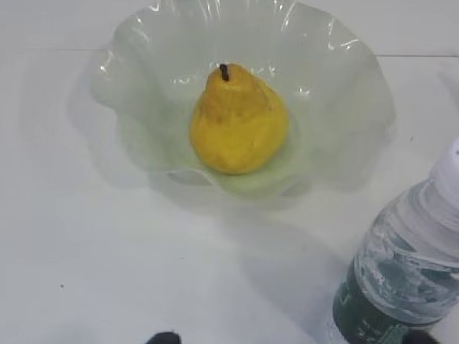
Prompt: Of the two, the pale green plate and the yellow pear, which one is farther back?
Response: Of the pale green plate and the yellow pear, the one farther from the camera is the pale green plate.

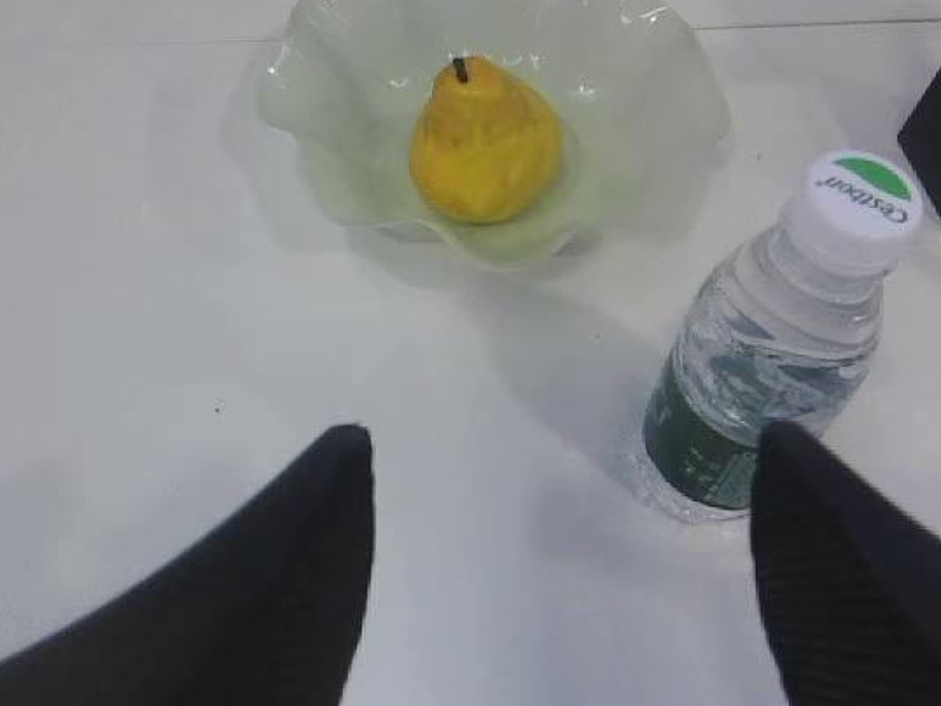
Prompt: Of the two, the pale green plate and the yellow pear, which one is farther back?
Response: Of the pale green plate and the yellow pear, the one farther from the camera is the pale green plate.

